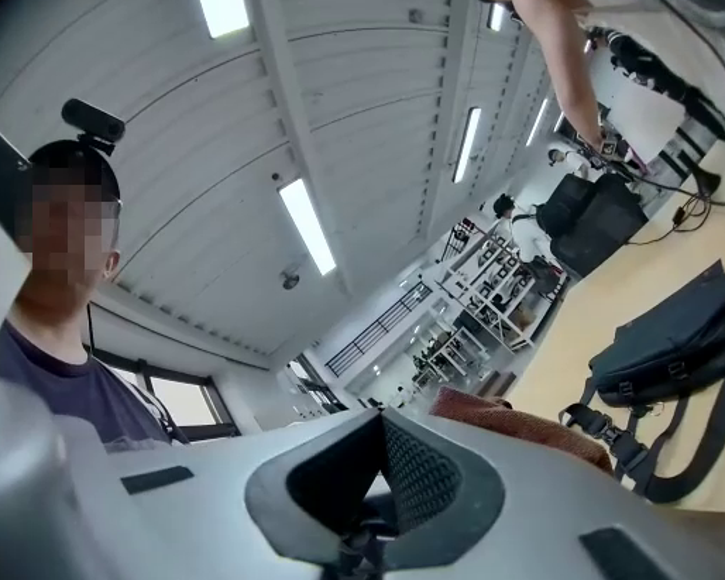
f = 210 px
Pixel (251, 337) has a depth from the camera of 2.88 m.
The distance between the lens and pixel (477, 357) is 3.25 m.
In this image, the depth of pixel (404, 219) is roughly 3.45 m.
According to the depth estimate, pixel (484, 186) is 4.13 m from the camera.
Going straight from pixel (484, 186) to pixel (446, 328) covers 3.32 m.
